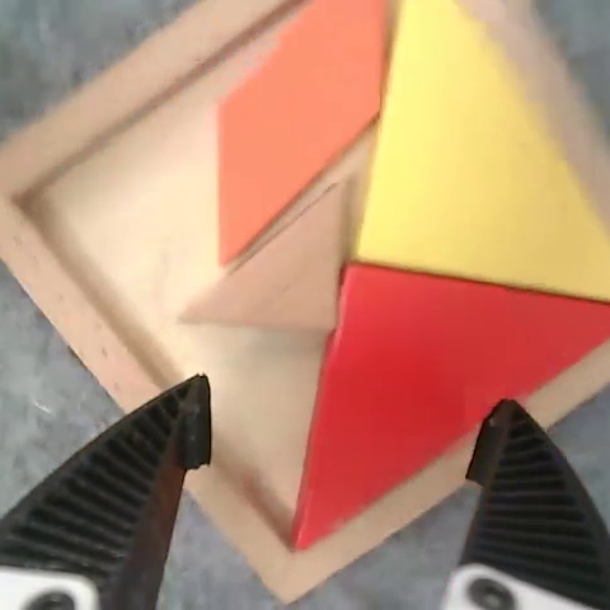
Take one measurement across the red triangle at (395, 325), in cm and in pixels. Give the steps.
True span: about 4.8 cm
Edge pixels: (353, 264), (469, 431)
Span in the image = sqrt((469 - 353)^2 + (431 - 264)^2) = 203 px
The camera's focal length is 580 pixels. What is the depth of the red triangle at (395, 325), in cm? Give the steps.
Distance = focal length * true span / span in the image = 580 * 4.8 / 203 = 13.7 cm
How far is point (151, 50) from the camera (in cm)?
12.7
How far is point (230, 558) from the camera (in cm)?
14.7
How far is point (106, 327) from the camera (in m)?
0.14
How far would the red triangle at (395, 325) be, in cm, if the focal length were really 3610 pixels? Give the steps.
Distance = focal length * true span / span in the image = 3610 * 4.8 / 203 = 85.4 cm
